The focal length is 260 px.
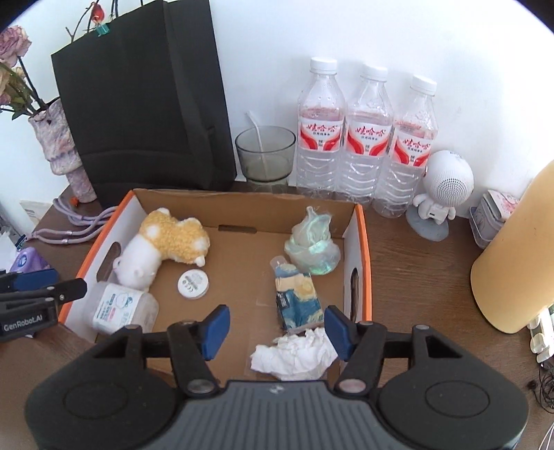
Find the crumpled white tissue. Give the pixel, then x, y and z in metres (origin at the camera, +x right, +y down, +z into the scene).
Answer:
[294,353], at (0.016, 0.101, 0.236)

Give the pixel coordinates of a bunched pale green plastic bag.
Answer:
[311, 242]

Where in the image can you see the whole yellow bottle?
(516,263)

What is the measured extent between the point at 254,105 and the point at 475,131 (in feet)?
1.103

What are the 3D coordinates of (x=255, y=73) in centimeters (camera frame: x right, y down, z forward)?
(-3.2, -24.3, 29.5)

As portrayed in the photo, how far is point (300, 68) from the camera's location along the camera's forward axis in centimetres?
27.8

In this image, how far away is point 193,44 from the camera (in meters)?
0.214

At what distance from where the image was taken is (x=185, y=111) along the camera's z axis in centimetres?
24.8

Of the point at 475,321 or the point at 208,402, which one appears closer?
the point at 208,402

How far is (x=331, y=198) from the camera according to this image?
1.255ft

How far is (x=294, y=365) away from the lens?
230mm

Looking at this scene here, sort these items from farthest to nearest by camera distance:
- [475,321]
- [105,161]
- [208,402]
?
[105,161], [475,321], [208,402]

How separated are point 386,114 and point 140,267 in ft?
1.179

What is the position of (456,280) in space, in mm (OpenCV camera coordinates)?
(261, 45, 311)

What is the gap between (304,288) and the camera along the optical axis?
284mm

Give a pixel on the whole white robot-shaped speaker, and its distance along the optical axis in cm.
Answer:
[443,194], 30.1 cm

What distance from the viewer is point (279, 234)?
1.193ft

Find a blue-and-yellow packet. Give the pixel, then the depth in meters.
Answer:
(296, 301), 0.272 meters

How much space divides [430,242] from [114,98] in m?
0.501

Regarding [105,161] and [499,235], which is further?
[105,161]

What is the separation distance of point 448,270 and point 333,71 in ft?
1.030

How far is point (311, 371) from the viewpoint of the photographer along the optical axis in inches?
8.78

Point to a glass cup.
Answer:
[265, 155]
